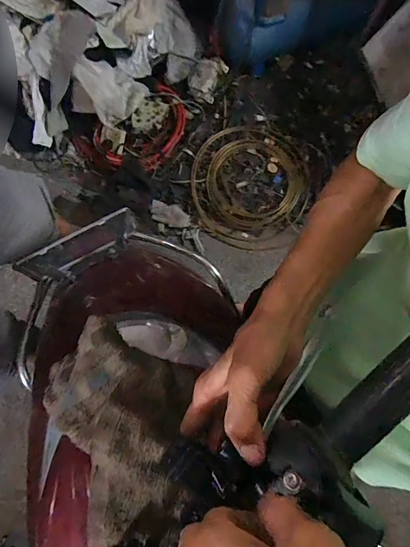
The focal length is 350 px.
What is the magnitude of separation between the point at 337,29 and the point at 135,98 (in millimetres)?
802

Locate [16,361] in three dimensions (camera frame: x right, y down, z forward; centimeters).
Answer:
(-38.5, 18.0, 72.2)

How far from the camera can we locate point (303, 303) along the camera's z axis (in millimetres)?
298

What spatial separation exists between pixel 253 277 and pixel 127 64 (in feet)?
2.77

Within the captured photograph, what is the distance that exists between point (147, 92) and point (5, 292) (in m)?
0.88

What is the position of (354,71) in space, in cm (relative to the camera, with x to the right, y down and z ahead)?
(55.0, -74.2, 129.9)

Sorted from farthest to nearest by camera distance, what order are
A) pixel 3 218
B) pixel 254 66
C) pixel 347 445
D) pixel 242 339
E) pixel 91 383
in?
pixel 254 66 → pixel 3 218 → pixel 91 383 → pixel 242 339 → pixel 347 445

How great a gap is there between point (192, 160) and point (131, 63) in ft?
1.21

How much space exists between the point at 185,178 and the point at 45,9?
2.123 ft

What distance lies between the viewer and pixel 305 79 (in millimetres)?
1339

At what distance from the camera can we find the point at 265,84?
133.2 cm

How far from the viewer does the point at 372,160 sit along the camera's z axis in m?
0.30

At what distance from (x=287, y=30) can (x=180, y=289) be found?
1098 millimetres

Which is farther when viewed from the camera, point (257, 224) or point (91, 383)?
point (257, 224)

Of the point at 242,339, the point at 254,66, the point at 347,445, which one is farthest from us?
the point at 254,66

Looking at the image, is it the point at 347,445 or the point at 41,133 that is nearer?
the point at 347,445

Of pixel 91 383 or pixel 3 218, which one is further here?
pixel 3 218

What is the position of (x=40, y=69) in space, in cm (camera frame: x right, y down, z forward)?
(-53.3, -66.1, 114.7)

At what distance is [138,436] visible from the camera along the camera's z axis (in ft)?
1.16

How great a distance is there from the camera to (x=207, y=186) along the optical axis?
131.6cm

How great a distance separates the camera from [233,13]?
1.26 m

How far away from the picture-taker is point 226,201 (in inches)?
52.03

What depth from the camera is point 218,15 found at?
51.03 inches
